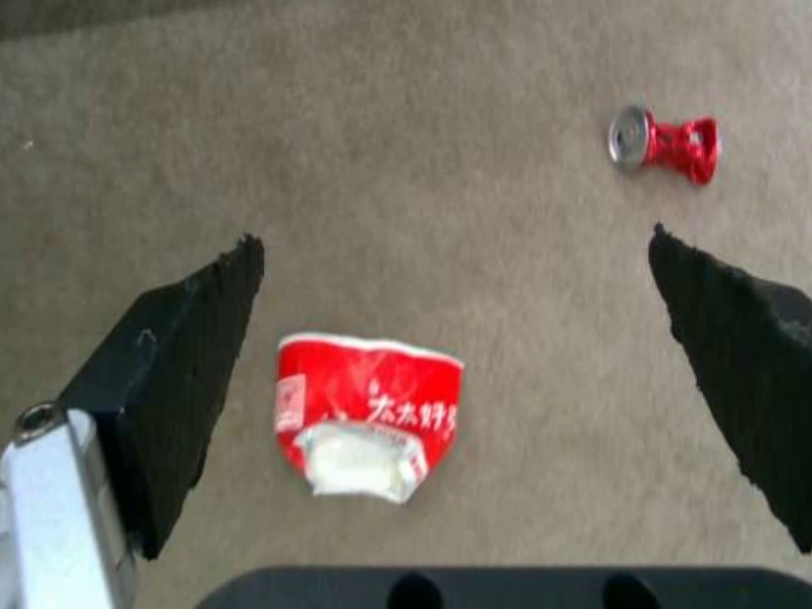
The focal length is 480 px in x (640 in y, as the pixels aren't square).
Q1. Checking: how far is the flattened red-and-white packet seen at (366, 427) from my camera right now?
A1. About 0.373 meters

